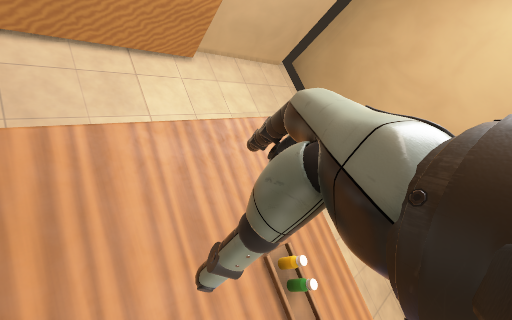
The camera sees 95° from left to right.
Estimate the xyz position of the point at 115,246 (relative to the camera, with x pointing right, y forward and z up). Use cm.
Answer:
(-23.2, 38.9, -14.3)

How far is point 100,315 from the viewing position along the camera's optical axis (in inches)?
13.56

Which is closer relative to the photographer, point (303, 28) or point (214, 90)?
point (214, 90)

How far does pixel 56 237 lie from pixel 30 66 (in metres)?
1.26

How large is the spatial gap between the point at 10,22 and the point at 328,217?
2.24 metres

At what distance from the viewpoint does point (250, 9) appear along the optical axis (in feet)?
5.61

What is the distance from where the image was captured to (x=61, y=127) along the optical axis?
0.42 meters

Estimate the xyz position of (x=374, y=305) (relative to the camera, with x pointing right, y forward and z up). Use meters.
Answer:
(0.915, 1.823, -1.124)

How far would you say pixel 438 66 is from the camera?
1777mm

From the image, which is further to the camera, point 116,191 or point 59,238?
point 116,191

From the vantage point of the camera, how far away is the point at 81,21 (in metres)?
1.23

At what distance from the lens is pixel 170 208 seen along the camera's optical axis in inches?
18.36

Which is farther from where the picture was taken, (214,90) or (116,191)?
(214,90)

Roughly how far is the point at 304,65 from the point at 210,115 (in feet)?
4.81

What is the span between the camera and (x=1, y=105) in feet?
3.33

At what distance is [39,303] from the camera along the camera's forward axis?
315 millimetres

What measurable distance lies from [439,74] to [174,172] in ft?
6.97

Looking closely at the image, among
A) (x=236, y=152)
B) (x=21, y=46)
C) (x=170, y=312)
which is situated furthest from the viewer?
(x=21, y=46)

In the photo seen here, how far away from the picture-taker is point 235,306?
0.46 metres

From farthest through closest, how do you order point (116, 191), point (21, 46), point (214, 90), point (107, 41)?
1. point (214, 90)
2. point (107, 41)
3. point (21, 46)
4. point (116, 191)

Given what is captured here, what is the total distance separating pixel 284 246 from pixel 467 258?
1.900ft

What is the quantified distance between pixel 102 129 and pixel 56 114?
94.7cm

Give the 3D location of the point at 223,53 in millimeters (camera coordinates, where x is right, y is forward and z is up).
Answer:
(-279, 2023, 913)
